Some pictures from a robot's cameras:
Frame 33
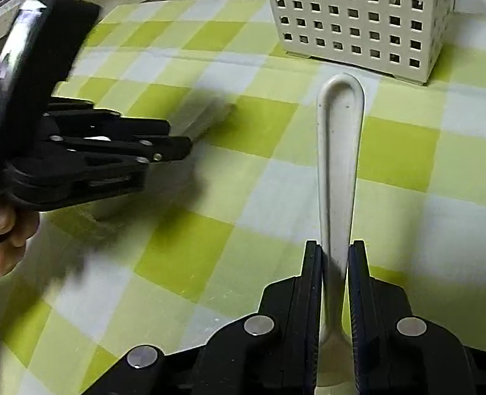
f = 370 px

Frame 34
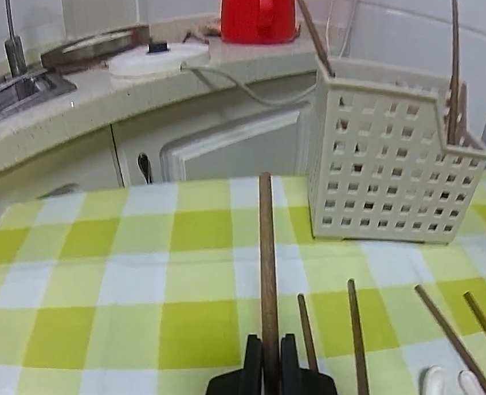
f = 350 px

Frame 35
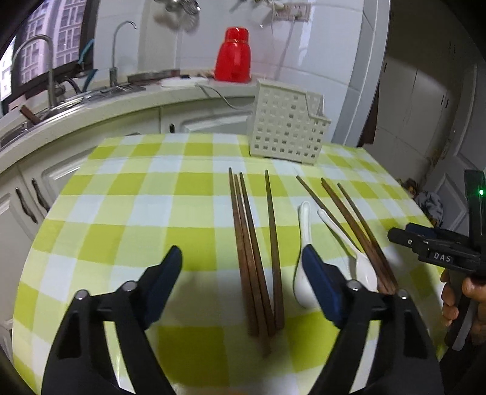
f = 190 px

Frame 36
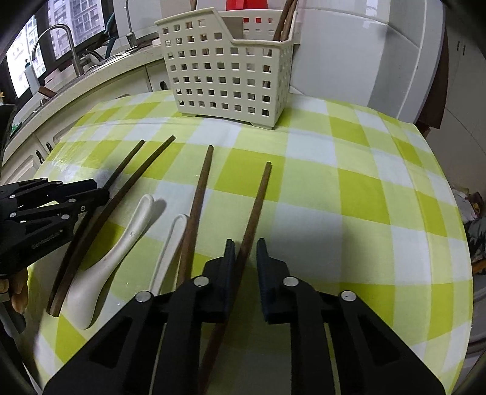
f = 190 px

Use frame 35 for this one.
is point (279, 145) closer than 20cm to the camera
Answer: no
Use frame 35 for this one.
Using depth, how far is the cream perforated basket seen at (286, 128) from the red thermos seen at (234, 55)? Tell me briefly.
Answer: Straight line: 43.9cm.
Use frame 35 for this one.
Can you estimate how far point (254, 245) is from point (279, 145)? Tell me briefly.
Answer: They're about 21.6cm apart.
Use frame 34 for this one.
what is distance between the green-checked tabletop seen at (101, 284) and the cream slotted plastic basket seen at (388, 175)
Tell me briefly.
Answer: roughly 25.1cm
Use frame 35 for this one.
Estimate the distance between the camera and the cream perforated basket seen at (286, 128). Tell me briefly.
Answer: It's about 32.0cm away.
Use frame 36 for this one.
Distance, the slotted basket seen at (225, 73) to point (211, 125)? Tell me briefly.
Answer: It comes to 7.2cm.
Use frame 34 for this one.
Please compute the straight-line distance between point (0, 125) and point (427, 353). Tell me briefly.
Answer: Looks like 50.3cm.
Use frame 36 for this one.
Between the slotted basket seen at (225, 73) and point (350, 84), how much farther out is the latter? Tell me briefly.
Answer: Around 16.4cm, I think.
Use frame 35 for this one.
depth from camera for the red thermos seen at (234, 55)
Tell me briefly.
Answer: 51.5cm.
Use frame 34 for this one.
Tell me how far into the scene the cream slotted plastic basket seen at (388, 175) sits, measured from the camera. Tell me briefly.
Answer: 26.4cm from the camera.
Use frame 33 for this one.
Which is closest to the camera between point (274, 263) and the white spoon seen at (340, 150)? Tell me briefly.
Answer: Pretty sure it's the white spoon seen at (340, 150).
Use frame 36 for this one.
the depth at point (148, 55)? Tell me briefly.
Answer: Looks like 31.3cm.
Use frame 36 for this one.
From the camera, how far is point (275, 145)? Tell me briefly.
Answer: 19.5cm, roughly.
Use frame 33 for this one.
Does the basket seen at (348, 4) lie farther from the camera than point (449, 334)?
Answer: yes
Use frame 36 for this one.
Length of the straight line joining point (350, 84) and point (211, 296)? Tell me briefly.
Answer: Around 49.1cm, point to point.
